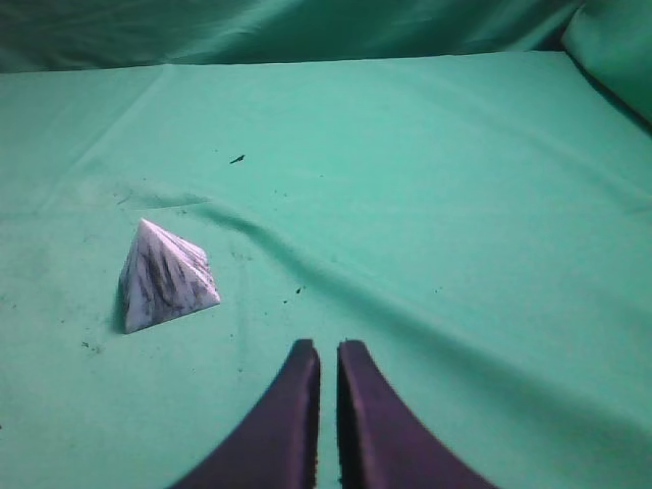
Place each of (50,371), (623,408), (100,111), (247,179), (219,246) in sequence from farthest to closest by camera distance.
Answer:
(100,111)
(247,179)
(219,246)
(50,371)
(623,408)

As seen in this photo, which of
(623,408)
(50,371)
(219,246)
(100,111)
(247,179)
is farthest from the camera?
(100,111)

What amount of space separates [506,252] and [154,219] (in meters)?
0.269

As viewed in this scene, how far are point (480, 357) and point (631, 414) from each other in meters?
0.072

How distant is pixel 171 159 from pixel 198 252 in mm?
164

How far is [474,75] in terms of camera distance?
1.869ft

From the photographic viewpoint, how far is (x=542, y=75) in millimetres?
549

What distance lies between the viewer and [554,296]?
298 mm

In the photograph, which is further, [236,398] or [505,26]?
[505,26]

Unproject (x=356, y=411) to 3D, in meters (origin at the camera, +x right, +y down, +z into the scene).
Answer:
(0.005, 0.031, 0.084)

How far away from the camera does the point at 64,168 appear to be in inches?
19.25

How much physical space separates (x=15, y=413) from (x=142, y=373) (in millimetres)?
67

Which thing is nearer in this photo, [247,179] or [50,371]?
[50,371]

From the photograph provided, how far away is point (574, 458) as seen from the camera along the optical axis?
224mm

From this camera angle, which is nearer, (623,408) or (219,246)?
(623,408)

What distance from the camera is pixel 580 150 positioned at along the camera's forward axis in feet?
1.382

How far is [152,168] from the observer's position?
0.473 metres

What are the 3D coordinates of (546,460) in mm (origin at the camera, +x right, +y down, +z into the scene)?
(97, 105, 225)

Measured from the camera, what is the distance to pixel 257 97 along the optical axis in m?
0.589

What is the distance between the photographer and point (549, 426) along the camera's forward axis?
23.7cm

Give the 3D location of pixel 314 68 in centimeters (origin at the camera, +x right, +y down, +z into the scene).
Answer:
(-1.8, -20.3, 64.7)

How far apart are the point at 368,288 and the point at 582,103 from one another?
318mm

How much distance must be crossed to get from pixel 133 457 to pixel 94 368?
69 millimetres
